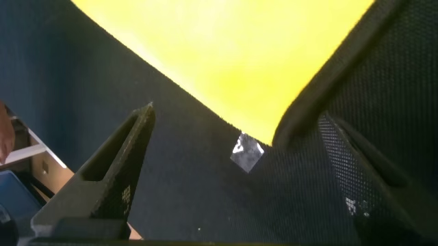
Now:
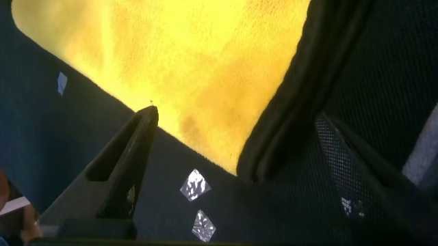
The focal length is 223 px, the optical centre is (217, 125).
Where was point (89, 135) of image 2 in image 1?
[103, 49]
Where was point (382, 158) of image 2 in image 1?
on the gripper
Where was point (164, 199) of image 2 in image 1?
[197, 121]
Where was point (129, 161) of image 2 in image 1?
on the gripper
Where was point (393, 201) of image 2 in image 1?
on the gripper
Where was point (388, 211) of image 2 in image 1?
on the gripper
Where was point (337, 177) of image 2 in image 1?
on the gripper
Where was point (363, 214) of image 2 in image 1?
on the gripper
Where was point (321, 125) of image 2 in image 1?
on the gripper
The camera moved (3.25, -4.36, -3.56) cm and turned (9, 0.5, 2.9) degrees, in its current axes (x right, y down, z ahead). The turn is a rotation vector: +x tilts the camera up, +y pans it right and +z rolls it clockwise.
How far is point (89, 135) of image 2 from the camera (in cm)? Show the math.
Same point in image 1: (103, 49)
Lens distortion: small
Corrected for the turn = (103, 49) rotated by (-9, -0.5, -2.9) degrees = (102, 92)
Parallax in y = 92 − 135 = -43 px
Pixels from centre = 92 − 125 = -33 px
Depth = (focal length × move down − pixels from centre × move ahead) ÷ parallax = (223 × (-4.36) − (-33) × (-3.56)) ÷ (-43) = (-972.28 − 117.48) ÷ (-43) = -1089.76 ÷ (-43) = 25.3 cm
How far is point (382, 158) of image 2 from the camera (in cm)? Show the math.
Same point in image 1: it moves with the camera, so can't triangulate
Depth ≈ 8.6 cm
